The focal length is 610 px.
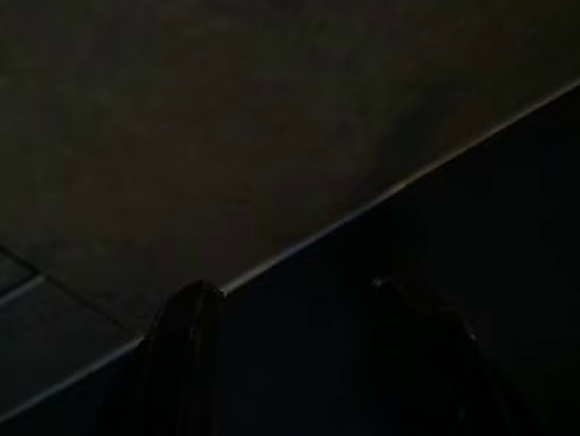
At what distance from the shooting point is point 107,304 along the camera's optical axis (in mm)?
533

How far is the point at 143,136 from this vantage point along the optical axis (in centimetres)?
35.4

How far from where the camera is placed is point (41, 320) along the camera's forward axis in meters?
0.49

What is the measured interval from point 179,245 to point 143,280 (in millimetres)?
52

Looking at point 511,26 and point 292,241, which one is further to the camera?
point 292,241

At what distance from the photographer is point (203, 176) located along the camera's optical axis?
0.43 metres

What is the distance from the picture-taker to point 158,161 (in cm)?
38.6

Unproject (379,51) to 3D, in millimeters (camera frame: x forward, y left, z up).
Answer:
(425, -61, 115)

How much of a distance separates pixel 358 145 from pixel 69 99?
30.1 centimetres

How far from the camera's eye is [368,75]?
44.6cm

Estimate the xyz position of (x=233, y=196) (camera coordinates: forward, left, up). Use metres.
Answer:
(0.490, 0.046, 0.018)

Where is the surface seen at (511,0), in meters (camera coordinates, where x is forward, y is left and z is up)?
(0.467, -0.167, 0.164)

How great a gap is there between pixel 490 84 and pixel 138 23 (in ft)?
1.35

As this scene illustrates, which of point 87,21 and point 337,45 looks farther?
point 337,45

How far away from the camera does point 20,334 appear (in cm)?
48.7

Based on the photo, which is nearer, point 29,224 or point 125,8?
point 125,8

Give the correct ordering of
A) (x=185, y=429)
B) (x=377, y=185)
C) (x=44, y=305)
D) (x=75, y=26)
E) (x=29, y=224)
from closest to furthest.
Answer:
(x=185, y=429), (x=75, y=26), (x=29, y=224), (x=44, y=305), (x=377, y=185)

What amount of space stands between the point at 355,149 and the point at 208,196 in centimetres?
15.6

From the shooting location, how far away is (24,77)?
0.27 metres

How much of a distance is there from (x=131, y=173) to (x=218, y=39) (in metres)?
0.11

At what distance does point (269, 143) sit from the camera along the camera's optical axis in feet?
1.47

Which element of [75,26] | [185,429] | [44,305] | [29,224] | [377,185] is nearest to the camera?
[185,429]

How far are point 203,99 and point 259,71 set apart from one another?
3.9 cm
